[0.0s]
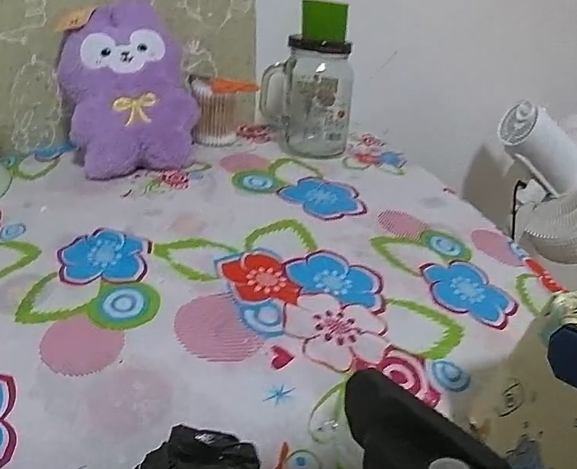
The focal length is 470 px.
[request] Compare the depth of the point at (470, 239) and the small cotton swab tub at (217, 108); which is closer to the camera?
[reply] The point at (470, 239).
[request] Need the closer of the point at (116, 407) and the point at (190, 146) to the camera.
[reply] The point at (116, 407).
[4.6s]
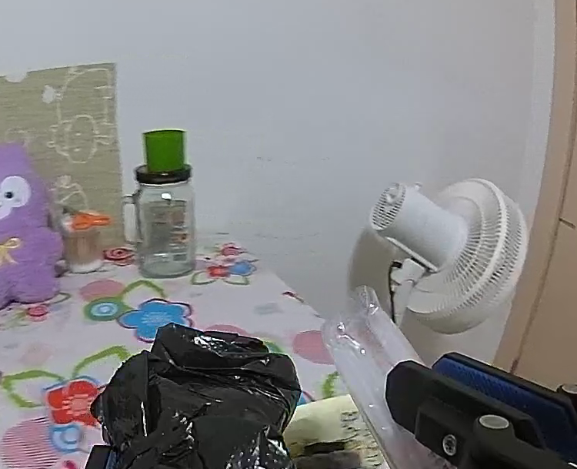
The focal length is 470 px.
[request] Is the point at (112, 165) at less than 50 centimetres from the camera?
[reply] No.
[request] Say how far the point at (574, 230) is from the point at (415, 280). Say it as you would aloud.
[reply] Fifty-eight centimetres.
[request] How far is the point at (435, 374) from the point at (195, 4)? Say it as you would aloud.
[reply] Sixty-seven centimetres.
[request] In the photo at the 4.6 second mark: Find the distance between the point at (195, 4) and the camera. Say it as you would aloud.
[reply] Sixty-five centimetres.
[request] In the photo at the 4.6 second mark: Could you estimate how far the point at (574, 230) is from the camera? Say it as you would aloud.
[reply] One hundred six centimetres.
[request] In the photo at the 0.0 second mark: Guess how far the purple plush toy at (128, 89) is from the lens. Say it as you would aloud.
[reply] Forty-five centimetres.
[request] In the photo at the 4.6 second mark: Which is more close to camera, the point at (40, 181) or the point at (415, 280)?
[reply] The point at (40, 181).
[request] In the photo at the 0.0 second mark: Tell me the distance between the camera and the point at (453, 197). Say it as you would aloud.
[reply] Fifty-two centimetres.
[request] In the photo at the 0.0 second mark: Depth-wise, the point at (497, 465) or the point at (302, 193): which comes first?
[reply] The point at (497, 465).
